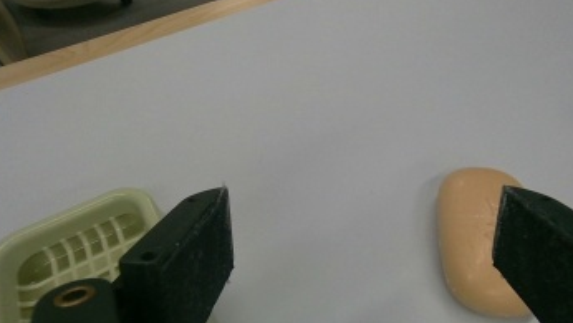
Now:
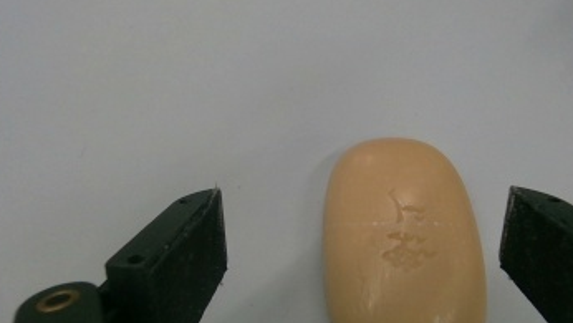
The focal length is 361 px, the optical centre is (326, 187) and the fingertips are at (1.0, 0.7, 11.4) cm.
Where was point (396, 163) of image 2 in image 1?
[487, 181]
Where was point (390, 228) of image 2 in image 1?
[487, 219]
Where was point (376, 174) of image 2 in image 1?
[474, 188]
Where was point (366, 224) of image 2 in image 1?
[471, 216]
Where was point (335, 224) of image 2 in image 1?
[448, 215]
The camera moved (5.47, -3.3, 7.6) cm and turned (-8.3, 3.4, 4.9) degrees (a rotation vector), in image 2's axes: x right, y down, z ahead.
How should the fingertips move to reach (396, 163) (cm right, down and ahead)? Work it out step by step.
In image 1: (487, 181)
Lens distortion: small
With the camera's turn undone = (487, 181) rotated by (8.3, -3.4, -4.9) degrees = (461, 116)
Parallax in x = 461 - 396 = 65 px
Pixels from centre = 461 - 326 = 135 px
Depth = (focal length × move right - pixels from centre × move ahead) / parallax = (361 × 5.47 - 135 × 7.6) / 65 = (1974.67 - 1026) / 65 = 948.67 / 65 = 14.6 cm
Right of the camera = (x - centre x) × depth / focal length = (396 - 326) × 14.6 / 361 = 2.8 cm
Down from the camera = (y - centre y) × depth / focal length = (163 - 187) × 14.6 / 361 = -1.0 cm
Offset = (right, down, depth) - fingertips = (2.8, -1.0, 14.6) - (1.0, 0.7, 11.4) = (1.8, -1.7, 3.2) cm
Between the fingers? no
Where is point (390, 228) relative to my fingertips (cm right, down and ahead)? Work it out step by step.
In image 1: (487, 219)
Lens distortion: small
With the camera's turn undone = (487, 219) rotated by (8.3, -3.4, -4.9) degrees = (462, 154)
Parallax in y = 154 - 228 = -74 px
Pixels from centre = 154 - 187 = -33 px
Depth = (focal length × move down - pixels from centre × move ahead) / parallax = (361 × (-3.3) - (-33) × 7.6) / (-74) = (-1191.3 - (-250.8)) / (-74) = -940.5 / (-74) = 12.7 cm
Right of the camera = (x - centre x) × depth / focal length = (390 - 326) × 12.7 / 361 = 2.3 cm
Down from the camera = (y - centre y) × depth / focal length = (228 - 187) × 12.7 / 361 = 1.4 cm
Offset = (right, down, depth) - fingertips = (2.3, 1.4, 12.7) - (1.0, 0.7, 11.4) = (1.3, 0.7, 1.3) cm
Between the fingers? maybe
